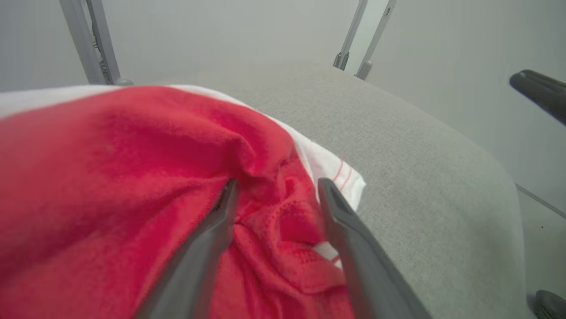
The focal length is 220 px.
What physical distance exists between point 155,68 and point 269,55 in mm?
392

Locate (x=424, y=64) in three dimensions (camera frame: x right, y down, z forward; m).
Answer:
(0.523, -0.389, 0.786)

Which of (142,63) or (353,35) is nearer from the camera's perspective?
(142,63)

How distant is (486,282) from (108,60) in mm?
700

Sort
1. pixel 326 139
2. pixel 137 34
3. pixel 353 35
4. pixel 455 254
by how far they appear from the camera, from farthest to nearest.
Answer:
pixel 353 35, pixel 137 34, pixel 326 139, pixel 455 254

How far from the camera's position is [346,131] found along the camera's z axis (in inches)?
12.26

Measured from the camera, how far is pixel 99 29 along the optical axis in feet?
1.30

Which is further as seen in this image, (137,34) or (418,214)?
(137,34)

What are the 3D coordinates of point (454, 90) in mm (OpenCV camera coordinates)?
(604, -280, 744)

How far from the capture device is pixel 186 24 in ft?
1.74

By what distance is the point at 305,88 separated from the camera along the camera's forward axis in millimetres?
400

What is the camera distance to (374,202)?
0.22 meters

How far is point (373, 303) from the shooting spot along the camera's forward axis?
2.18 inches

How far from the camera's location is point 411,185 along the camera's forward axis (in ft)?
0.87

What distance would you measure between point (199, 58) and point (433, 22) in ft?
2.57

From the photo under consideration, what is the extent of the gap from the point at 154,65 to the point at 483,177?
70.8 cm

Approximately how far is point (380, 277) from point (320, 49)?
41.67 inches

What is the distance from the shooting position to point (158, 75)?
56.3 cm

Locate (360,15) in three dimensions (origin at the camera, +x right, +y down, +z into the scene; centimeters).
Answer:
(33.6, -66.7, 91.9)

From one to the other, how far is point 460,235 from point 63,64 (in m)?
0.71

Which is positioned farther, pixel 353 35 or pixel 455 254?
pixel 353 35

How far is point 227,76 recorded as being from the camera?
1.224 feet

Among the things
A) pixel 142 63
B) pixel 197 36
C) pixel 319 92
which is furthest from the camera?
pixel 197 36
